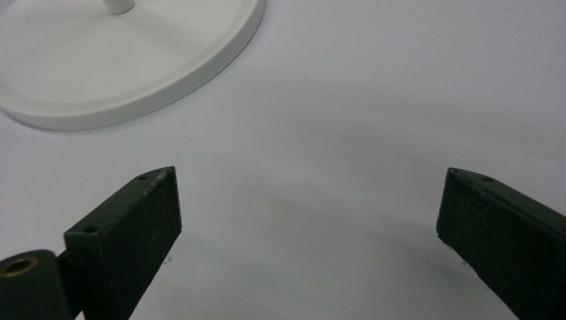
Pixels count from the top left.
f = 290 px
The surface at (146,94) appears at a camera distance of 15.7 cm.
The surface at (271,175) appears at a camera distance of 13.2 cm.
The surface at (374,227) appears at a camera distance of 11.4 cm.
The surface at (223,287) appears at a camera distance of 11.0 cm.
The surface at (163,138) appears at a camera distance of 15.1 cm.
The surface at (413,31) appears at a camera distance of 16.9 cm.
